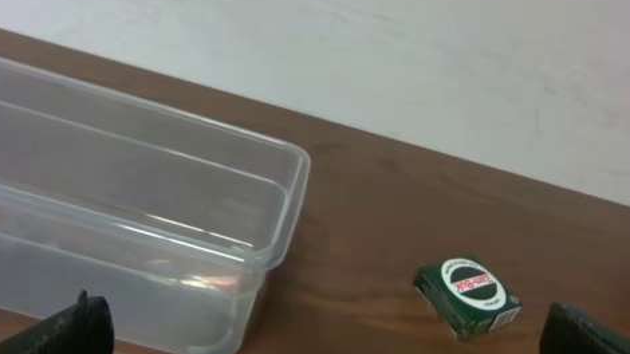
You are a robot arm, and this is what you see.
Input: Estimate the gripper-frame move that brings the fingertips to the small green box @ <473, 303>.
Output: right 4.5 in / down 6.2 in / forward 7.6 in
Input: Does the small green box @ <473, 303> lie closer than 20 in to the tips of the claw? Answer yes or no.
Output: yes
